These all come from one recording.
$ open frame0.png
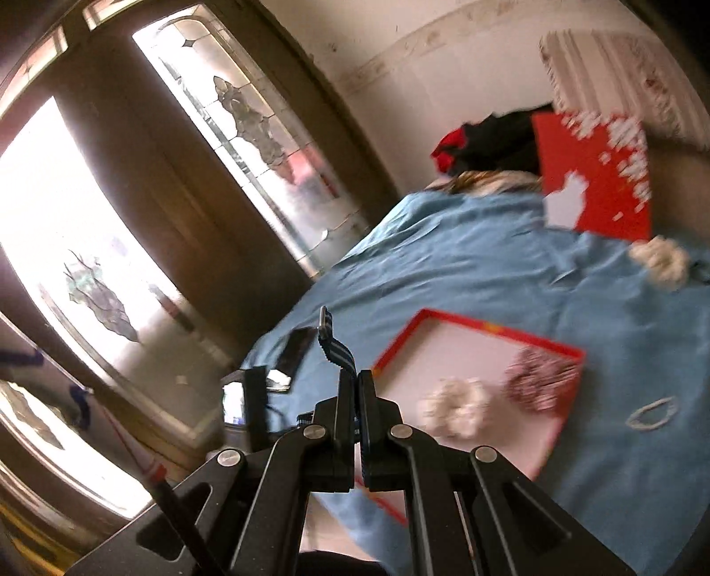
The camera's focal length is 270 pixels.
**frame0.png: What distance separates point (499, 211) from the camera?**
It's roughly 21 in from the lens.

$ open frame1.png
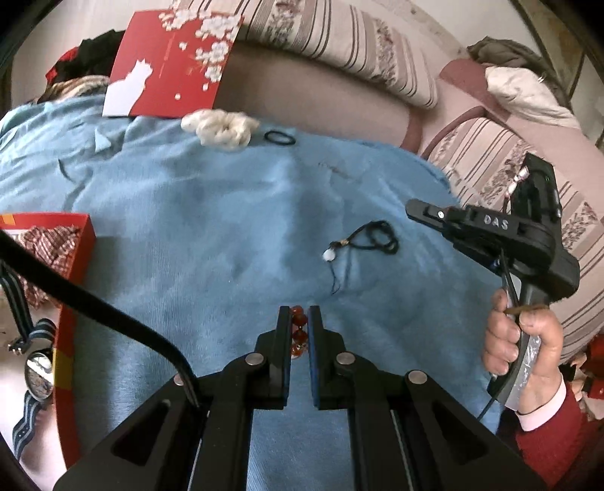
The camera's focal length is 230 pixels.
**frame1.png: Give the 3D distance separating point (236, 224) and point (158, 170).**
5 in

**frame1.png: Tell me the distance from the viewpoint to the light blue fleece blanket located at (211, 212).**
Close to 9 in.

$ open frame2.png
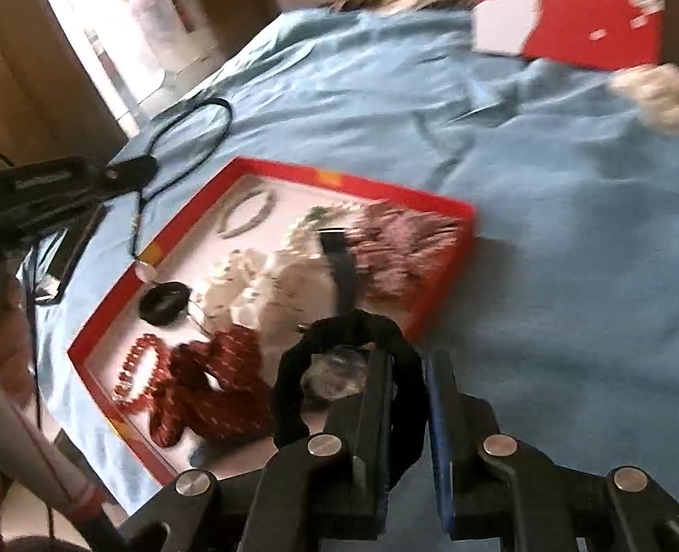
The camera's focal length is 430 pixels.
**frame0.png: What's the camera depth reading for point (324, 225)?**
Depth: 43 in.

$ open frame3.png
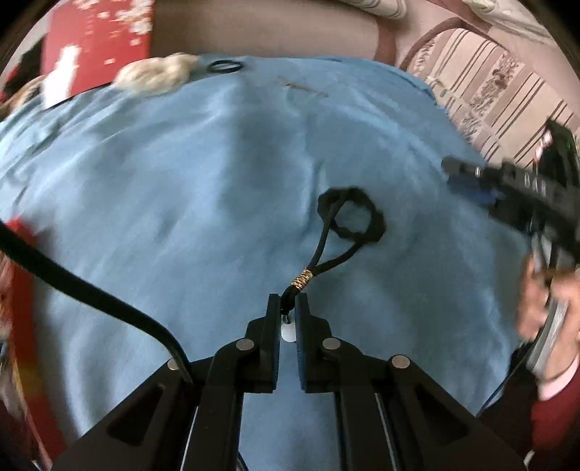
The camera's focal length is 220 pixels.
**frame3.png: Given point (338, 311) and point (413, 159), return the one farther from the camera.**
Point (413, 159).

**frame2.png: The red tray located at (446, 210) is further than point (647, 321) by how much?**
Close to 3 in.

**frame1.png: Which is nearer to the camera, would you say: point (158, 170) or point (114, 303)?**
That's point (114, 303).

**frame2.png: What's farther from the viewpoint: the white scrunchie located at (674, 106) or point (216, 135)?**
Point (216, 135).

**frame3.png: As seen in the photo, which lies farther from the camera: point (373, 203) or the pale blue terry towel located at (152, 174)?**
Point (373, 203) lies farther out.

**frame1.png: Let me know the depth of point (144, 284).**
That's 6 in.

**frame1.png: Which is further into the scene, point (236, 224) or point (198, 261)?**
Point (236, 224) is the farther one.

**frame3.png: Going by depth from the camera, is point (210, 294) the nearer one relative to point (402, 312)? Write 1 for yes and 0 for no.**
1

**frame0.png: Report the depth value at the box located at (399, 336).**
Estimated at 16 in.

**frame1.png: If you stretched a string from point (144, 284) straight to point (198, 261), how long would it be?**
Best guess: 2 in.

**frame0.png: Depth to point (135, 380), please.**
About 32 in from the camera.

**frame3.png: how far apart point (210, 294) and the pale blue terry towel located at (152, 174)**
4 in or so.

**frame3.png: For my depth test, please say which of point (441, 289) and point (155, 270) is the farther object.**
It would be point (441, 289).

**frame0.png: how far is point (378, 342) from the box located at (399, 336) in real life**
Close to 2 in.

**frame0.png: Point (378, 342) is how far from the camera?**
About 18 in from the camera.

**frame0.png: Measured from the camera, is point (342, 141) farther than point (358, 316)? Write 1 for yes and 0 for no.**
1

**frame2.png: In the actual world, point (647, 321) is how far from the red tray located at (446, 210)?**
Just about 6 in.

